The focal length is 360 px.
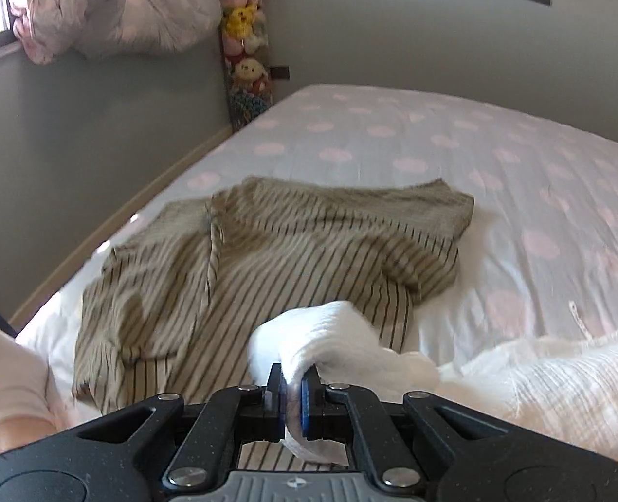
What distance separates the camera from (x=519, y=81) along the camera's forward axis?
1.464 meters

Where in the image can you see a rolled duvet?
[113, 12]

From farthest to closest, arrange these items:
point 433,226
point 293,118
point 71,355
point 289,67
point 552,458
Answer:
1. point 289,67
2. point 293,118
3. point 433,226
4. point 71,355
5. point 552,458

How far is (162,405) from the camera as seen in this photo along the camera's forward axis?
0.079m

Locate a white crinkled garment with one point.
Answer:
[561, 377]

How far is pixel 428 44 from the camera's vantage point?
60.89 inches

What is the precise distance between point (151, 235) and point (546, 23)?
195.6cm

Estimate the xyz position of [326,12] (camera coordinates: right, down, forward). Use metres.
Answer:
(0.100, -1.274, 1.612)

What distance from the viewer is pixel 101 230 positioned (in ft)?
4.190

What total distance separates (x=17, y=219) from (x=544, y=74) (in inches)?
91.95

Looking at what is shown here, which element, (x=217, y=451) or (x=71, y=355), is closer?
(x=217, y=451)

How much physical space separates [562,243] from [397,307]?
0.330 m

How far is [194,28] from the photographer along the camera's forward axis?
1.312 meters

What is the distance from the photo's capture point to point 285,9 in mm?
1654

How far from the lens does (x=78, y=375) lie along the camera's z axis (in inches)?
12.34

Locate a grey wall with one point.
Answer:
[50,154]

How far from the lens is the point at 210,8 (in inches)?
53.02

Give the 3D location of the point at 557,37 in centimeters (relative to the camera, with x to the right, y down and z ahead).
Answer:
(124.0, -110.3, 124.5)

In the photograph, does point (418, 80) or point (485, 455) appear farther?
point (418, 80)

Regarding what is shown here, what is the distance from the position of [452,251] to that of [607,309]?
0.245 meters

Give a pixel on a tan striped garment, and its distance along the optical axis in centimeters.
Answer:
(245, 271), 39.3 centimeters
